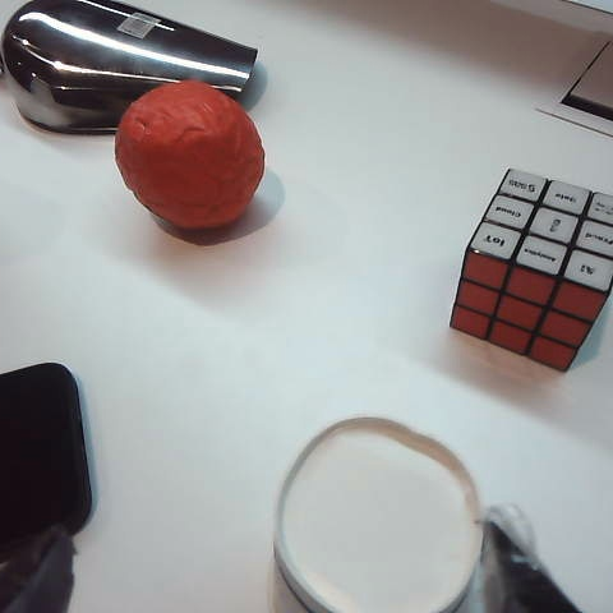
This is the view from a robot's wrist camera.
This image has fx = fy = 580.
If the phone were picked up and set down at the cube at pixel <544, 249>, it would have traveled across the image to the right.
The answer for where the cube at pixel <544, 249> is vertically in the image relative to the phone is up.
